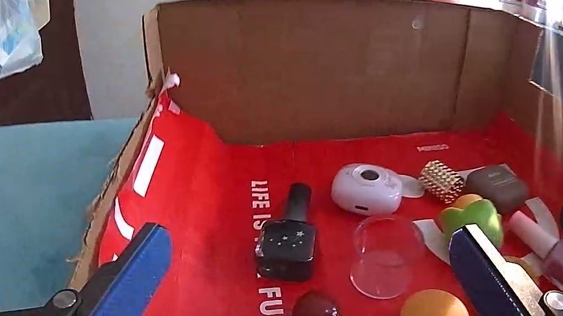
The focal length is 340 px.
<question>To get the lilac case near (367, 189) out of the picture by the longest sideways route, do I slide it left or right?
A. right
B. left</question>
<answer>B</answer>
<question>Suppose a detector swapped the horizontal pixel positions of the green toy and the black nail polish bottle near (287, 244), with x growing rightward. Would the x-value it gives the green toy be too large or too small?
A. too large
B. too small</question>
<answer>B</answer>
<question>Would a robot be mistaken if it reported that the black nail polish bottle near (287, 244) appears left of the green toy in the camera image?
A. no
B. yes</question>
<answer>A</answer>
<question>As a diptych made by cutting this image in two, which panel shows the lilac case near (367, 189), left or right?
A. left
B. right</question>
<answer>B</answer>
